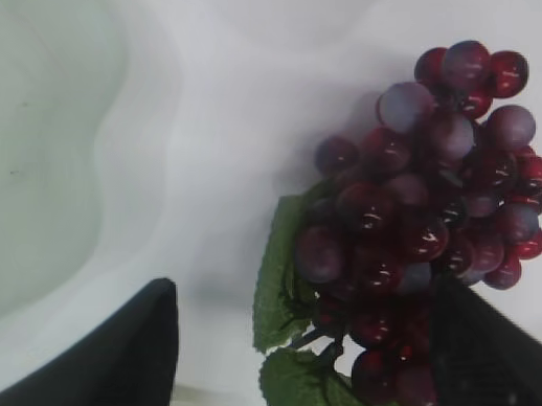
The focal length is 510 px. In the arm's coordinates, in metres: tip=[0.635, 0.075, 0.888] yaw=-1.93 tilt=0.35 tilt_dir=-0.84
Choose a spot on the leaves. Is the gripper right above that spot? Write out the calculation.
Leaves: at (284, 311)
Going straight down, the gripper lands at: (275, 262)
Error right in the image: about 0.004 m
Error up in the image: about -0.019 m
Image right, in the arm's axes = (cos(yaw), sin(yaw)) = (cos(-1.93), sin(-1.93)) = (-0.352, -0.936)
Image up, in the arm's axes = (-sin(yaw), cos(yaw)) = (0.936, -0.352)
Move = error right * image right + error up * image up = 0.004 * (-0.352, -0.936) + (-0.019) * (0.936, -0.352) = (-0.019, 0.003) m
New position = tip + move = (0.635, 0.075) + (-0.019, 0.003) = (0.616, 0.078) m
Distance to move = sqrt((-0.019)^2 + 0.003^2) = 0.019 m
Lined up (within 0.02 m)? 0.019 < 0.02, so yes
